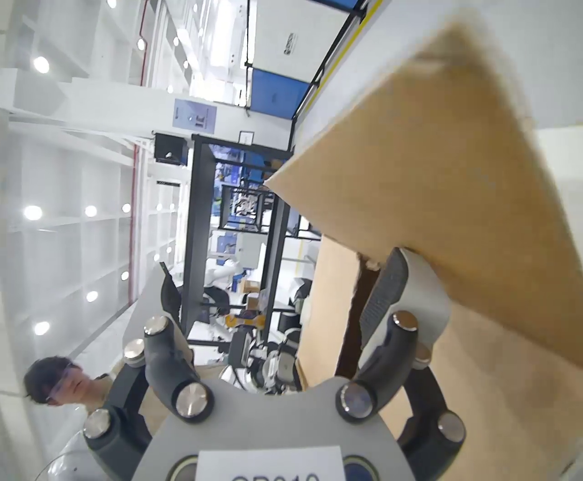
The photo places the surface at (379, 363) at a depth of 6.4 centimetres.
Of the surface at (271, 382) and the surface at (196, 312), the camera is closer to the surface at (271, 382).
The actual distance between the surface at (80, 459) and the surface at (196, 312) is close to 56.0 centimetres.
